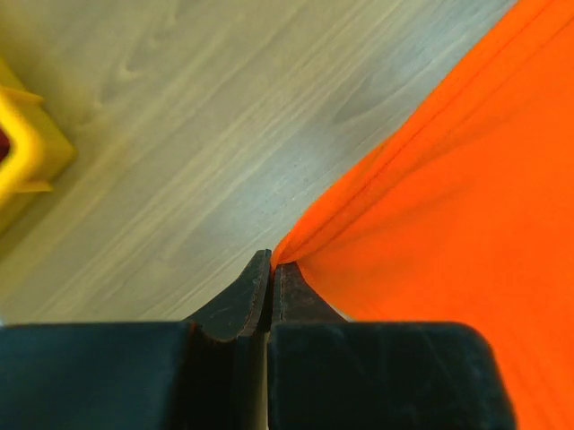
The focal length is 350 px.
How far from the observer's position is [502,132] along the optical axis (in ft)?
0.719

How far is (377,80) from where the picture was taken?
9.74 inches

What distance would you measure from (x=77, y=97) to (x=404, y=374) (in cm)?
33.7

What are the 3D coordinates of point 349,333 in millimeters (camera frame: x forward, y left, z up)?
(32, -6, -11)

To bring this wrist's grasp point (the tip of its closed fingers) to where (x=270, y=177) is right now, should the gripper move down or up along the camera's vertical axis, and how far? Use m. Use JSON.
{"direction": "up", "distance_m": 0.048}

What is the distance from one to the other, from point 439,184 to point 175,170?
197mm

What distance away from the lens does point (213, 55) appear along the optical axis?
0.868ft

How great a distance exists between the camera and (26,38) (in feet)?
0.946

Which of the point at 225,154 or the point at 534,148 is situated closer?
the point at 534,148

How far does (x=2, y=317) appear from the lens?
32.7cm

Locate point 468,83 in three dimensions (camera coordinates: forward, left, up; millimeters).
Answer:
(224, -115, 88)

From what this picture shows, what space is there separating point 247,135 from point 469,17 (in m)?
0.172

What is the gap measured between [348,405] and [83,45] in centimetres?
34.3

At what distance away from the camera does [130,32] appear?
0.273 meters

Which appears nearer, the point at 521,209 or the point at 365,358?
the point at 365,358

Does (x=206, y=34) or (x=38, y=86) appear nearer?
(x=206, y=34)

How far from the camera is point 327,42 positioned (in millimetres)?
250

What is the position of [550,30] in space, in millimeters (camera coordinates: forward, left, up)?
(214, -161, 117)

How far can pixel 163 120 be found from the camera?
27.7cm

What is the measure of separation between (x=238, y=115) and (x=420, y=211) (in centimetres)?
15.0

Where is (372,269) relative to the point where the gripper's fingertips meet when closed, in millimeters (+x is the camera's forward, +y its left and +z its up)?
(83, -61, -16)

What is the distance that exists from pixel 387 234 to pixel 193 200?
152 millimetres

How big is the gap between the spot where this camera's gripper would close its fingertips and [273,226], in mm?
124

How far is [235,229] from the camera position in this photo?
0.912 feet

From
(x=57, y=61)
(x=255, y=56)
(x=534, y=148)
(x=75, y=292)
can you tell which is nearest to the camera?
(x=534, y=148)

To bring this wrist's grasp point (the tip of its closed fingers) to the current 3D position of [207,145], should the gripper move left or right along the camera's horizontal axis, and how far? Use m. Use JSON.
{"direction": "left", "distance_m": 0.058}

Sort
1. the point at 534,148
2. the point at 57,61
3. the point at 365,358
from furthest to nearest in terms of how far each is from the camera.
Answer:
the point at 57,61 → the point at 534,148 → the point at 365,358
